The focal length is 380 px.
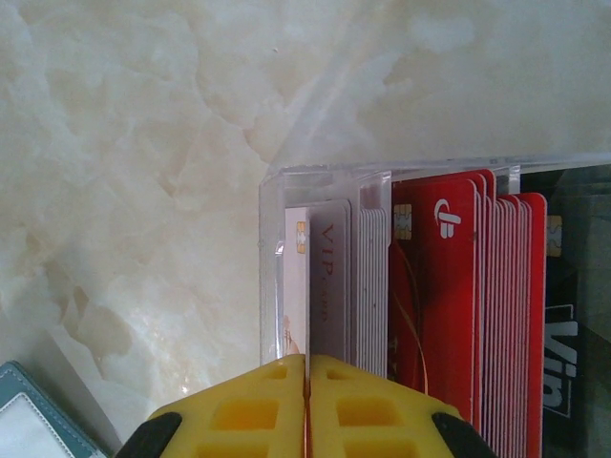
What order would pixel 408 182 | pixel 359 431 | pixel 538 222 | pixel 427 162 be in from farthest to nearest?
1. pixel 427 162
2. pixel 408 182
3. pixel 538 222
4. pixel 359 431

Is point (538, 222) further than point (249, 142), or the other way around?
point (249, 142)

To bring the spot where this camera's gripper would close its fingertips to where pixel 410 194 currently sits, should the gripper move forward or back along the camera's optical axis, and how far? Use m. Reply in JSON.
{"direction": "forward", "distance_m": 0.018}

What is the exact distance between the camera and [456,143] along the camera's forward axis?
0.506 feet

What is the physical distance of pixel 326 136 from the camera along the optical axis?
0.529 feet

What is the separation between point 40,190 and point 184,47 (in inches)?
3.88

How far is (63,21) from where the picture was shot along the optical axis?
0.580ft

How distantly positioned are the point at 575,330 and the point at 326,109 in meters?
0.12

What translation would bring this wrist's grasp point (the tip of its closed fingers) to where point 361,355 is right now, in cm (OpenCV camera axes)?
(1.5, -0.1, 1.2)

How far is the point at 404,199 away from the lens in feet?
0.38

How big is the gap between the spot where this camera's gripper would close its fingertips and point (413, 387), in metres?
0.04

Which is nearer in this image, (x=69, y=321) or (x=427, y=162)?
(x=427, y=162)

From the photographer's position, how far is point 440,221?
102 millimetres

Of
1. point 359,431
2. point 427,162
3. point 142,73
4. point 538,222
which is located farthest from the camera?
point 142,73

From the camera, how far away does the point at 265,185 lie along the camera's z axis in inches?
6.50

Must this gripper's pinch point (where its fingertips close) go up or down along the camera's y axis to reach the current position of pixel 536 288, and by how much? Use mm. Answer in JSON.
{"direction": "up", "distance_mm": 22}

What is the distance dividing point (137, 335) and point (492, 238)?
6.24 inches

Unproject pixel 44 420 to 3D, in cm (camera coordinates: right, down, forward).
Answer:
(-11.9, 8.5, 16.9)

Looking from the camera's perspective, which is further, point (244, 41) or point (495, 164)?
point (244, 41)

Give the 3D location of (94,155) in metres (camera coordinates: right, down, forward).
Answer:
(-0.100, -0.037, 0.177)

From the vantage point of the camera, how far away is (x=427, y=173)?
0.363 ft

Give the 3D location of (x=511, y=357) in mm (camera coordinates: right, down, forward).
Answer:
(51, 31, 92)

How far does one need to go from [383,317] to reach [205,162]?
4.24 inches

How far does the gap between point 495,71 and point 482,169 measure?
8.2 centimetres

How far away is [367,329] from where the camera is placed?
0.10m

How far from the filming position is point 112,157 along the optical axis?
0.576ft

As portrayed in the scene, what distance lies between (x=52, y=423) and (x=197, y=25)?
0.19 metres
